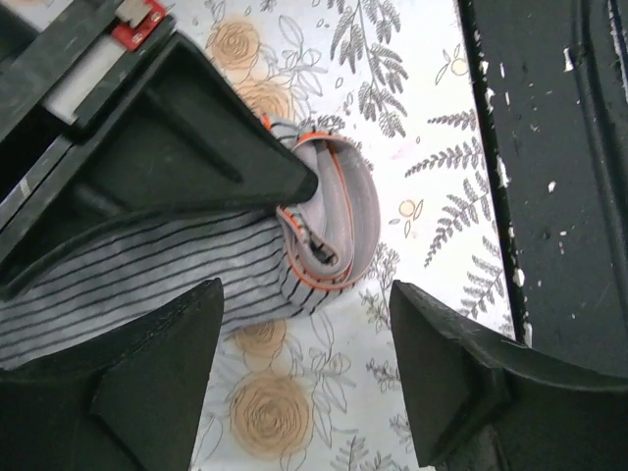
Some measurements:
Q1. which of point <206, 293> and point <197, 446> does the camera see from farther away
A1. Point <197, 446>

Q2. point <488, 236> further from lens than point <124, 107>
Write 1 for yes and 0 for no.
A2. 1

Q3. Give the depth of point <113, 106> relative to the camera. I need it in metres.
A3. 0.127 m

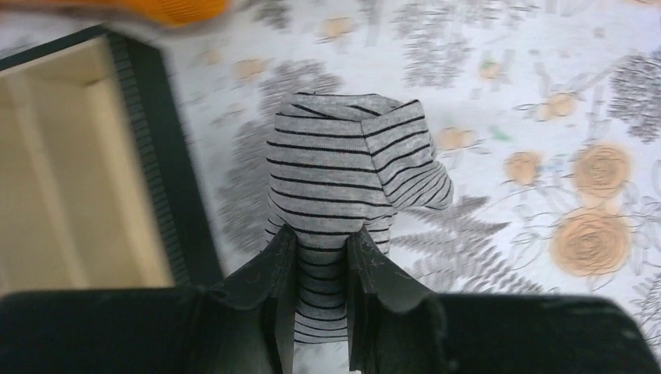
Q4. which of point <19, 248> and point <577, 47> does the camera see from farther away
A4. Point <19, 248>

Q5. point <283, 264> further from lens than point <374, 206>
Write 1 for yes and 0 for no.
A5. 0

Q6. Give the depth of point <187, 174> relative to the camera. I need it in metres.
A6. 0.213 m

